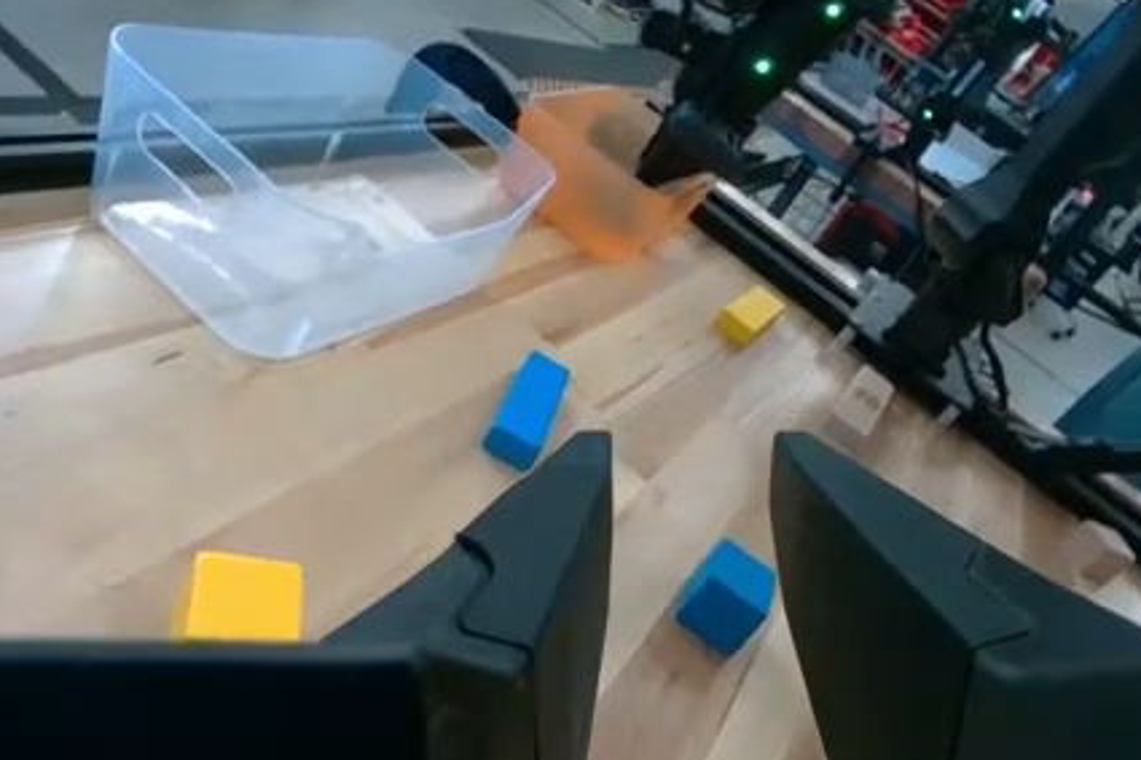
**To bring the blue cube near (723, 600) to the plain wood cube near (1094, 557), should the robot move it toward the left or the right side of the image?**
right

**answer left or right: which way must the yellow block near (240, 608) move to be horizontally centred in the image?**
right

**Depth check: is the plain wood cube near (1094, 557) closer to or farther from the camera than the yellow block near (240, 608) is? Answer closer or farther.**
farther

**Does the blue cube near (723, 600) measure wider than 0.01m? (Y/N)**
Y

